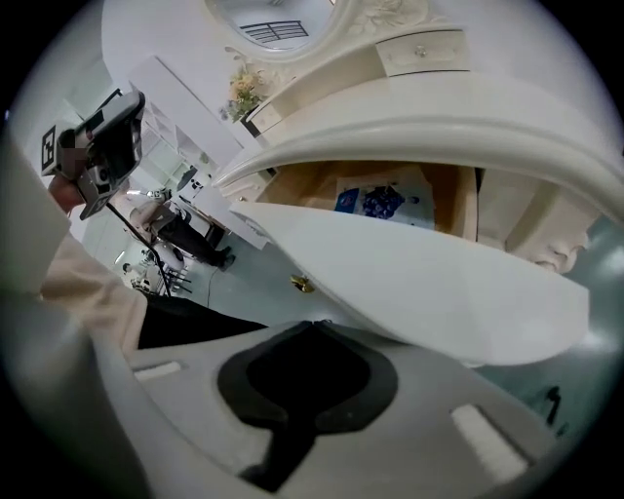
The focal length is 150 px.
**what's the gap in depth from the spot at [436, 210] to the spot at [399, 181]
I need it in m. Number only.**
0.046

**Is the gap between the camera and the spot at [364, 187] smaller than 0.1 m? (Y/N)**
N

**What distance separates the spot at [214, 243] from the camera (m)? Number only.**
2.263

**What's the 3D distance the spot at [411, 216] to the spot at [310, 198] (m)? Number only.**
0.211

